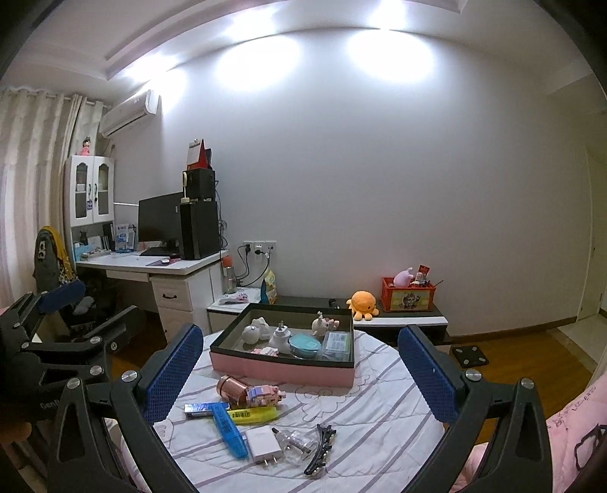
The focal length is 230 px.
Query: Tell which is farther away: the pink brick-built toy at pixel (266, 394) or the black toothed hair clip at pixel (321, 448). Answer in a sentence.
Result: The pink brick-built toy is deeper.
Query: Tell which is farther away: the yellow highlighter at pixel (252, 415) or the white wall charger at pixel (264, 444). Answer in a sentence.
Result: The yellow highlighter is deeper.
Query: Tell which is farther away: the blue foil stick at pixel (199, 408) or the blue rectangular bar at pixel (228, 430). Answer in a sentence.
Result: The blue foil stick is deeper.
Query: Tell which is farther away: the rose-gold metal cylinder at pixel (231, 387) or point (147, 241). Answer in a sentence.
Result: Point (147, 241) is deeper.
